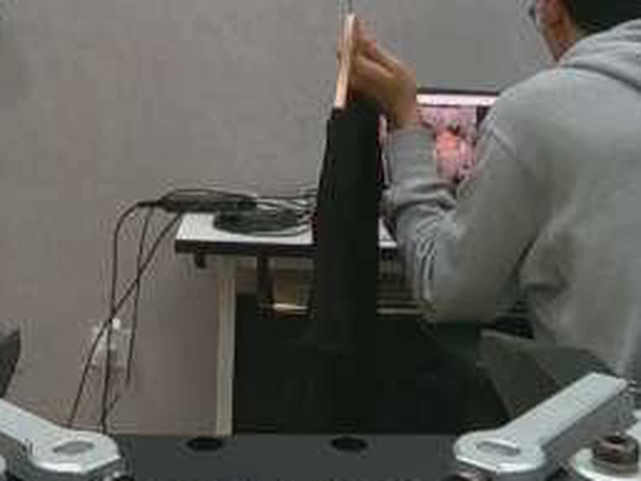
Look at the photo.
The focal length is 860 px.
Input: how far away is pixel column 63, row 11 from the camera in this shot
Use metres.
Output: roughly 1.74 m
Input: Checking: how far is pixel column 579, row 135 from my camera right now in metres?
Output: roughly 0.94 m
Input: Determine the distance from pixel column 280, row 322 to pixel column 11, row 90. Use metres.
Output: roughly 0.75 m
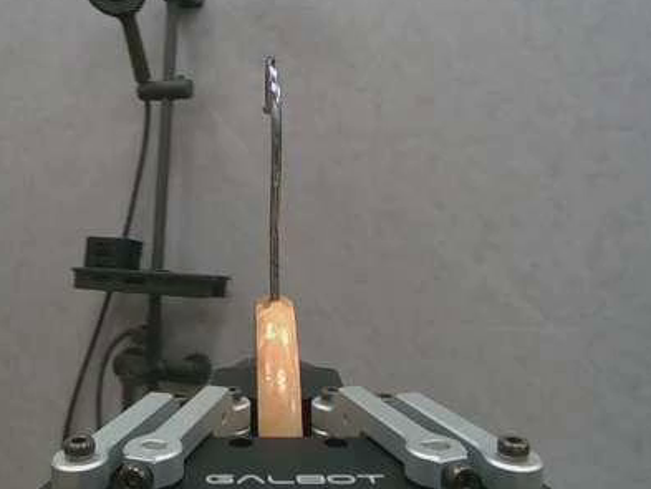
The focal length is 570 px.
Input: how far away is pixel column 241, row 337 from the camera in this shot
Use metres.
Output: roughly 1.03 m
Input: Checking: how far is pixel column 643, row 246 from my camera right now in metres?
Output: roughly 0.90 m
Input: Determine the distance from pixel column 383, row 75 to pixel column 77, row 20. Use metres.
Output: roughly 0.65 m
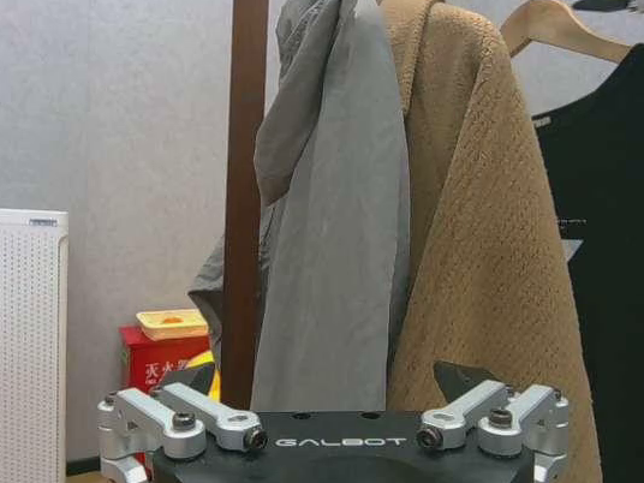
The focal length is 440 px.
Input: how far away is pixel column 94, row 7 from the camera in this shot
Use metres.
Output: roughly 1.40 m
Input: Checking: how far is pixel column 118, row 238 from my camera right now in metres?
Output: roughly 1.54 m
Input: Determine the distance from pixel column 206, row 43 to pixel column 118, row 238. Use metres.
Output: roughly 0.80 m
